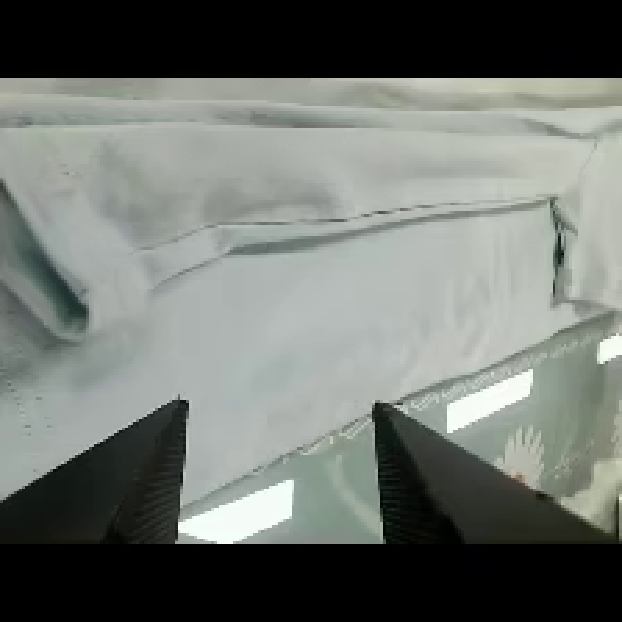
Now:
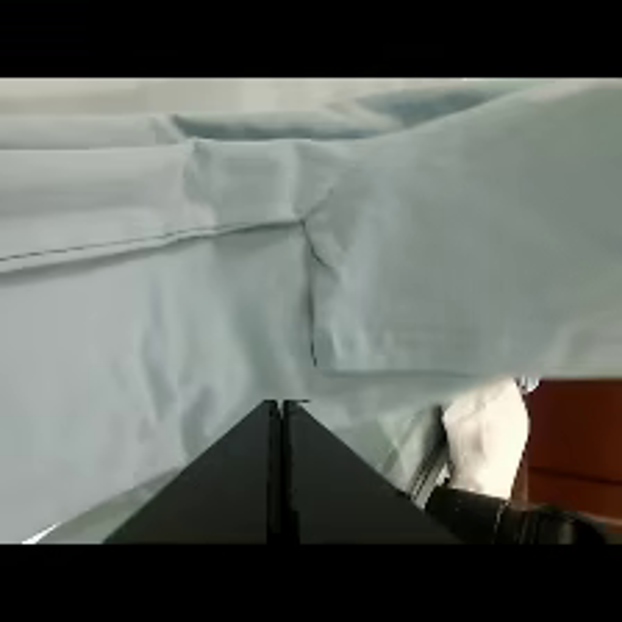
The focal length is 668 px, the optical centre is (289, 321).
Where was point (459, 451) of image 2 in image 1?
out of view
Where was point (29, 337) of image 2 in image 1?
[439, 331]
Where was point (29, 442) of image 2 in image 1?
[421, 398]
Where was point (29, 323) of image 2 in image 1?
[441, 322]
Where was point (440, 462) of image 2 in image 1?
out of view
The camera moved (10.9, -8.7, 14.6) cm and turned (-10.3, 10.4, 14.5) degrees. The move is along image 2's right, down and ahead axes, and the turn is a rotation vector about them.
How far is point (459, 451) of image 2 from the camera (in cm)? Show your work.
Match in image 1: out of view, so can't triangulate
Depth ≈ 71.7 cm
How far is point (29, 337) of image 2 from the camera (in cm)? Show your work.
Match in image 1: (439, 331)
Lens distortion: small
Without the rotation = (439, 331) rotated by (10.3, -10.4, -14.5) degrees = (300, 189)
Shift in x = 300 - 29 = 271 px
Pixels from centre = 300 - 289 = 11 px
Depth = (focal length × move right - pixels from centre × move ahead) / shift = (668 × 10.9 - 11 × 14.6) / 271 = (7281.2 - 160.6) / 271 = 7120.6 / 271 = 26.3 cm
